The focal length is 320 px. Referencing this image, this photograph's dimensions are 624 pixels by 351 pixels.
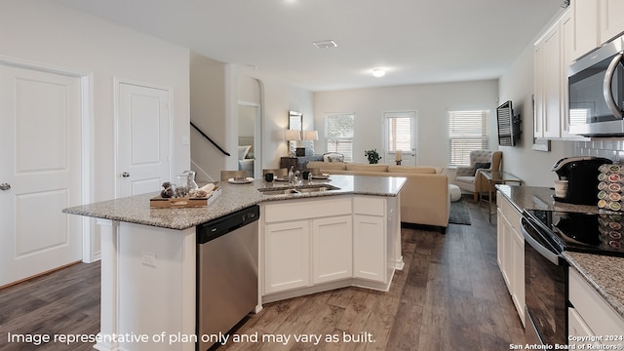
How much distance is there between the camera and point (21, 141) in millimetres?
3018

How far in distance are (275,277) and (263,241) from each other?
1.03ft

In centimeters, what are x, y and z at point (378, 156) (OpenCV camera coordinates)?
(172, -49, 828)

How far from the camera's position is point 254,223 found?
2301 mm

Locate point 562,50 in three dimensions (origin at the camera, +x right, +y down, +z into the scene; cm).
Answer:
(163, -82, 210)

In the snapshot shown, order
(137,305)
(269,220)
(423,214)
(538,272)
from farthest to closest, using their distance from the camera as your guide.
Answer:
(423,214), (269,220), (137,305), (538,272)

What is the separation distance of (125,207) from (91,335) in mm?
921

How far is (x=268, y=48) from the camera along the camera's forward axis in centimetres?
485

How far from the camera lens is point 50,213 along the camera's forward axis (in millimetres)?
3293

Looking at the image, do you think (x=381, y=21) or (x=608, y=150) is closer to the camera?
(x=608, y=150)

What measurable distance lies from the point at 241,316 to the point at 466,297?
1806mm

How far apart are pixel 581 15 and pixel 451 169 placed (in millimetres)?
6522

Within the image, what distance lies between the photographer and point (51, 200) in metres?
3.29

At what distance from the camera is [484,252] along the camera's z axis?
12.3 ft

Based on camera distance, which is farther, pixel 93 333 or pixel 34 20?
pixel 34 20

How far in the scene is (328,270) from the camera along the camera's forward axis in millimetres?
2713

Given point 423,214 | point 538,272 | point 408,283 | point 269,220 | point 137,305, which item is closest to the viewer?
point 538,272

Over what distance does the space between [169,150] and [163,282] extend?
304 cm

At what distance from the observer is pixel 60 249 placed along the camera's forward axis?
134 inches

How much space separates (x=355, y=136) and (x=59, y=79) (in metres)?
6.73

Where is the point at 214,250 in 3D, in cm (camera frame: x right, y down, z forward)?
(-57, 44, 189)

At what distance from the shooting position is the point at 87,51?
137 inches

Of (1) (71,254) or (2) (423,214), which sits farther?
(2) (423,214)
